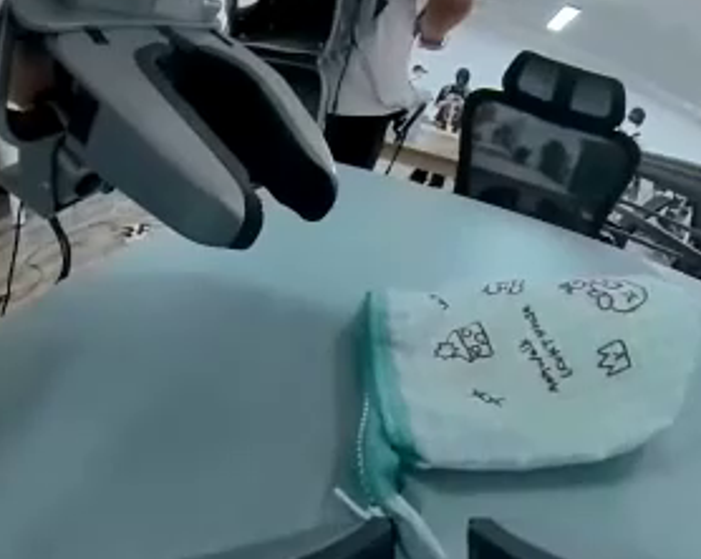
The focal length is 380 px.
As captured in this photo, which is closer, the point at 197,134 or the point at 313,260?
the point at 197,134

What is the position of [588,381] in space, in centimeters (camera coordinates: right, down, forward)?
(11.4, 4.8, 15.6)

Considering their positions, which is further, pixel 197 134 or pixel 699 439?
pixel 699 439

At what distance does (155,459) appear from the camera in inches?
5.21

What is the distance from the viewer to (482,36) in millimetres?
4118

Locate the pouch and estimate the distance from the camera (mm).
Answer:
(535, 363), 173 mm

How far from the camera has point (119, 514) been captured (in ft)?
0.361

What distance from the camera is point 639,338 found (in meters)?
0.154

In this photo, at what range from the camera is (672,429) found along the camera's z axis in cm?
18.2

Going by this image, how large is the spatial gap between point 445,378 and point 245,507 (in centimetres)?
10.6

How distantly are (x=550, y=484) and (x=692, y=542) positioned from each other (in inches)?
3.22

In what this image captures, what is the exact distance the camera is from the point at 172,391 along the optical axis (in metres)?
0.166

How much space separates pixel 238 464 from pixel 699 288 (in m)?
0.798

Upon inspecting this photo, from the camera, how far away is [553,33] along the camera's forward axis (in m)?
3.743

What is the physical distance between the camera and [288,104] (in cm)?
17.4

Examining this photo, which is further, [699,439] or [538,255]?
[538,255]

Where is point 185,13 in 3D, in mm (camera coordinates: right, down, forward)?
(-76, -118, 154)

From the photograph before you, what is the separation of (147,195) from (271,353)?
4.25 inches
